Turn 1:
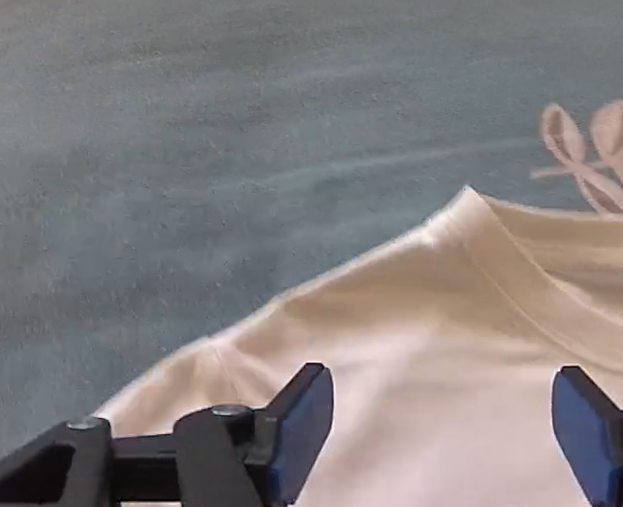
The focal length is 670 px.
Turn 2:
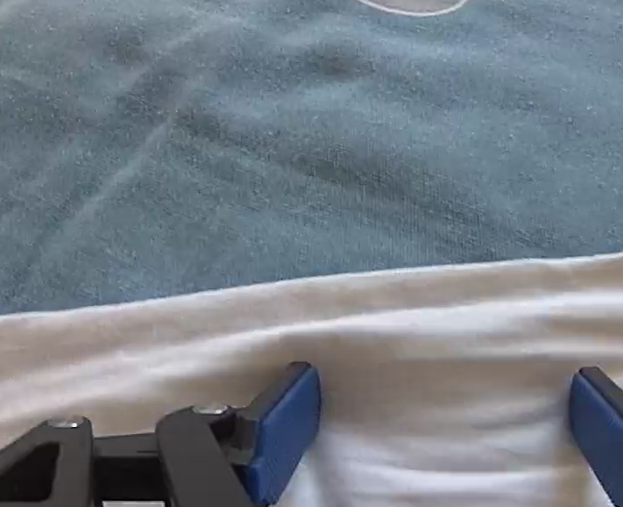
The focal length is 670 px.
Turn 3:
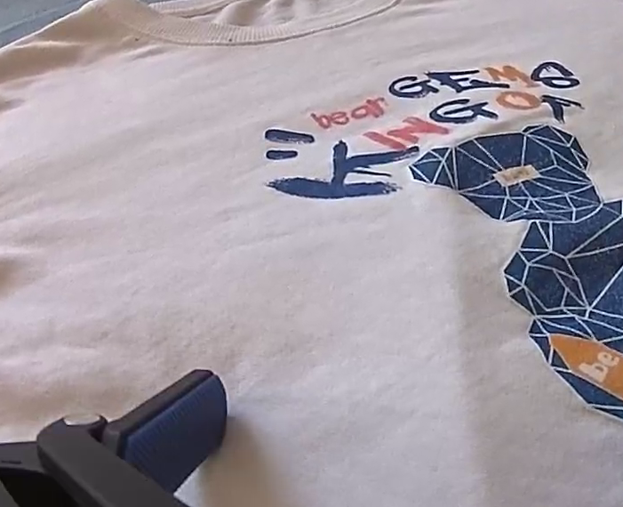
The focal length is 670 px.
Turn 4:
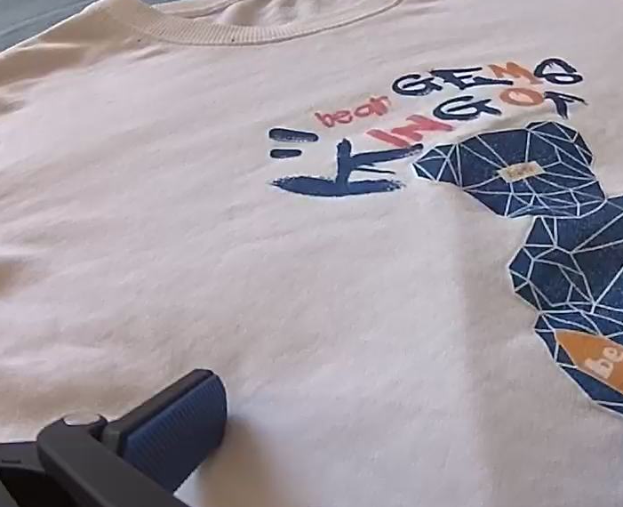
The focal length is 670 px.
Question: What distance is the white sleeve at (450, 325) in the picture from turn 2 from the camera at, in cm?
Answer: Roughly 16.7 centimetres

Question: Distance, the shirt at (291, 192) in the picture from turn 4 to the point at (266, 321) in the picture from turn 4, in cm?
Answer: Roughly 5.6 centimetres

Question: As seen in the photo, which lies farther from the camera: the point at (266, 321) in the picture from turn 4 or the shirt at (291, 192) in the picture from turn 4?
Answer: The shirt at (291, 192) in the picture from turn 4

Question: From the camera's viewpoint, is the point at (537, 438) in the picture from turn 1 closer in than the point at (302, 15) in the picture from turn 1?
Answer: Yes

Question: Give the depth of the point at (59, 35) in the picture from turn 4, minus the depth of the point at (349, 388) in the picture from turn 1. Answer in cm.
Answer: 9.8 centimetres

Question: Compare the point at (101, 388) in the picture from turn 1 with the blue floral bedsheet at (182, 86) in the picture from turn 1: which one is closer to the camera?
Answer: The point at (101, 388) in the picture from turn 1

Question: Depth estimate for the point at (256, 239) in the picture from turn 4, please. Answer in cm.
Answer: Roughly 19.8 centimetres

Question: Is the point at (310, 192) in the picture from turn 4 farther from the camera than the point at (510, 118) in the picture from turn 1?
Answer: No

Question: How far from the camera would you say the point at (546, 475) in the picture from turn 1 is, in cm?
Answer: Roughly 18.8 centimetres

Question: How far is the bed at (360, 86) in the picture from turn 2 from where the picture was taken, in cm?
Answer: Roughly 23.9 centimetres

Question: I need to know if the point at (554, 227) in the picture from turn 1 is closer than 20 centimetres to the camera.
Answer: No

